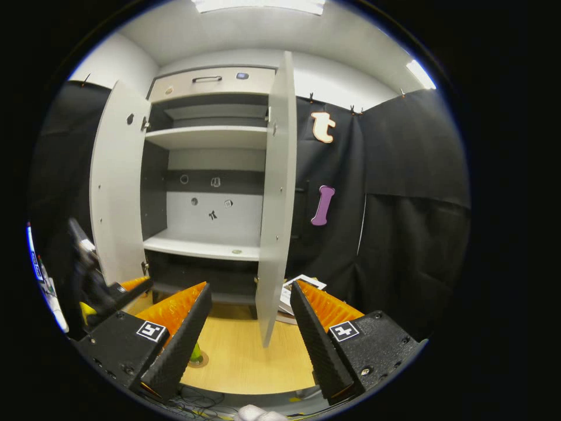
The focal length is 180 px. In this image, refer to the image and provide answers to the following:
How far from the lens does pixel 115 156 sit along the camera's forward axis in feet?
1.068

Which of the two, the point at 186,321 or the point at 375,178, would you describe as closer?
the point at 186,321

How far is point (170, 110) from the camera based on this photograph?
0.528 m

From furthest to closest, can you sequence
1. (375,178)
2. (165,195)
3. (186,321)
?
1. (375,178)
2. (165,195)
3. (186,321)

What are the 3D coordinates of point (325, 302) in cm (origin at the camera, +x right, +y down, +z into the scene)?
(3.6, 7.3, 10.8)

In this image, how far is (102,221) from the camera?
30.0cm

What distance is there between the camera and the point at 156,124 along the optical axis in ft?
1.692

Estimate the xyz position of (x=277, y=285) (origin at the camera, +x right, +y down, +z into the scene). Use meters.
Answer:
(0.000, 0.166, 0.323)

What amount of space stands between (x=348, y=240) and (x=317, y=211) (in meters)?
0.391

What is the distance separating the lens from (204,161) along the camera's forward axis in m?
0.764

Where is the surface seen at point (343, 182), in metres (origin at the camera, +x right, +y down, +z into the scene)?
(0.475, -0.236, 1.226)

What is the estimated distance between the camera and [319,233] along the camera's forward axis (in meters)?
1.234

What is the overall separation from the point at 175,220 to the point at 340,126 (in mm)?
1356

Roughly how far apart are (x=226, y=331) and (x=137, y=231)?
563 mm

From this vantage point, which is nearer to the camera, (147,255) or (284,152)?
(284,152)

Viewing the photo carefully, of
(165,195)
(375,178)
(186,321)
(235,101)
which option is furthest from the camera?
(375,178)

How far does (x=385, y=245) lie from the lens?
107.5 centimetres

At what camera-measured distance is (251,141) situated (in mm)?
628

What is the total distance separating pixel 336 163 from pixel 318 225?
52.1 centimetres

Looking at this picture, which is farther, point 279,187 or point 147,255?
point 147,255

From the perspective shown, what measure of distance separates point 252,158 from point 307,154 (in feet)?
1.550

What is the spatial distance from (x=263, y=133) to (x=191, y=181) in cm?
46.0

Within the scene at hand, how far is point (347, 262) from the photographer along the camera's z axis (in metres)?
1.316
